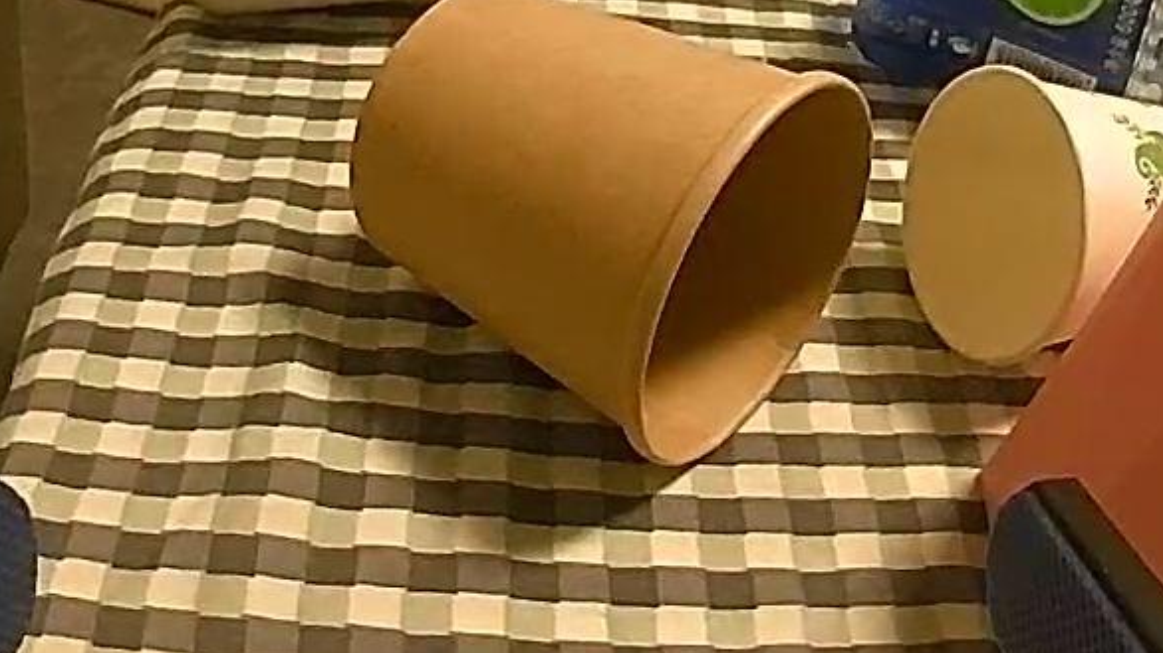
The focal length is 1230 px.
To keep a tool well away from the white printed cup seen at [1033, 205], on which side of the brown paper cup seen at [614, 205] should it wait, left or right in the image?
Answer:
Left
If an object at the centre and the white printed cup seen at [1033, 205] were listed from left to right, would the white printed cup seen at [1033, 205] be listed after or before the centre object?
Answer:
After
